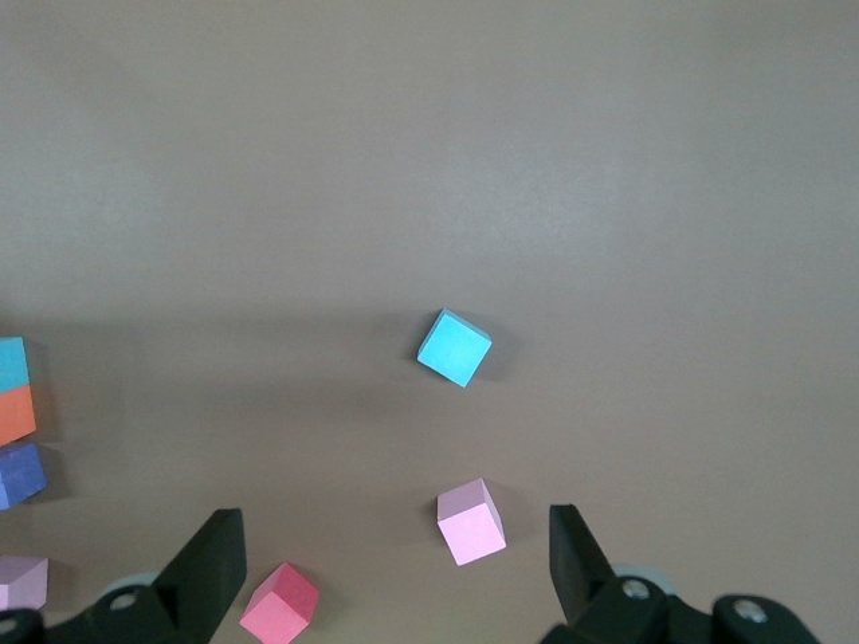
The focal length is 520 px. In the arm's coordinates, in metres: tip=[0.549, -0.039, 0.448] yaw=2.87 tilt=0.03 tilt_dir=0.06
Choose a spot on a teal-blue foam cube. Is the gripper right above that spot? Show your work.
Teal-blue foam cube: at (454, 348)
Where the gripper would land: (431, 330)
Gap right in the image ≈ 0.024 m
Gap up in the image ≈ -0.017 m
Image right, in the arm's axes = (cos(yaw), sin(yaw)) = (cos(2.87), sin(2.87)) = (-0.963, 0.268)
Image up, in the arm's axes = (-sin(yaw), cos(yaw)) = (-0.268, -0.963)
Move = gap right · image right + gap up · image up = 0.024 · (-0.963, 0.268) + (-0.017) · (-0.268, -0.963) = (-0.019, 0.023) m
Target = tip + move = (0.549, -0.039) + (-0.019, 0.023) = (0.530, -0.016) m
Distance to move = √((-0.019)² + 0.023²) = 0.030 m
Lined up (within 0.02 m)? 0.030 ≥ 0.02, so no
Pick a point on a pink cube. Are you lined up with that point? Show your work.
Pink cube: at (470, 522)
Where the gripper would land: (431, 330)
Gap right in the image ≈ 0.040 m
Gap up in the image ≈ -0.215 m
Image right, in the arm's axes = (cos(yaw), sin(yaw)) = (cos(2.87), sin(2.87)) = (-0.963, 0.268)
Image up, in the arm's axes = (-sin(yaw), cos(yaw)) = (-0.268, -0.963)
Move = gap right · image right + gap up · image up = 0.040 · (-0.963, 0.268) + (-0.215) · (-0.268, -0.963) = (0.019, 0.218) m
Target = tip + move = (0.549, -0.039) + (0.019, 0.218) = (0.568, 0.179) m
Distance to move = √(0.019² + 0.218²) = 0.219 m
Lined up (within 0.02 m)? 0.219 ≥ 0.02, so no
